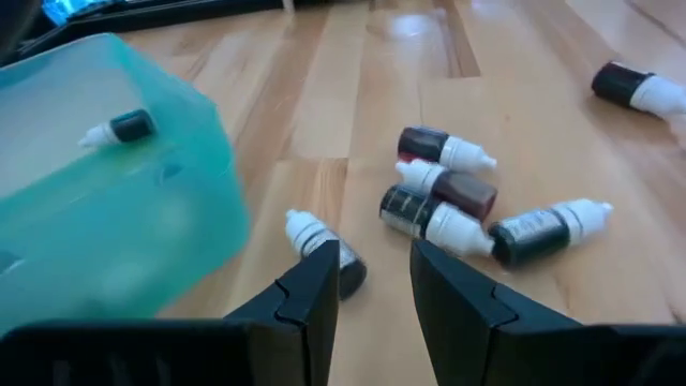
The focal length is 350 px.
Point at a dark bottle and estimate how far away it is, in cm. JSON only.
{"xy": [453, 187], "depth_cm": 15.1}
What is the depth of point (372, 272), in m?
0.147
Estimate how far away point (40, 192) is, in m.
0.231
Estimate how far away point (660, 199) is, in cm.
14.9
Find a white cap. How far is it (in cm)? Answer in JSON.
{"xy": [456, 235], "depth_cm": 13.8}
